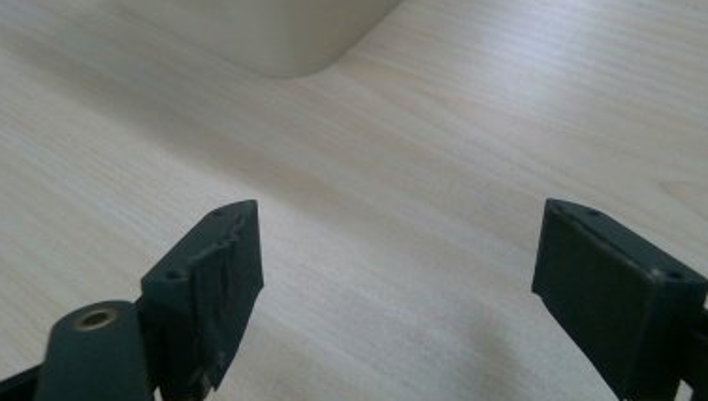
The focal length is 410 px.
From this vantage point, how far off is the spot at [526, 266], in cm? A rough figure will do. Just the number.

14

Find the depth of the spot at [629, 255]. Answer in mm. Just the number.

69

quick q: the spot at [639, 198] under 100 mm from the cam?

No

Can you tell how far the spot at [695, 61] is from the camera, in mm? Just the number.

186

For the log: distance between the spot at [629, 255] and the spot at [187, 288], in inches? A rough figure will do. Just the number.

3

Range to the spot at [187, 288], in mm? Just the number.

65

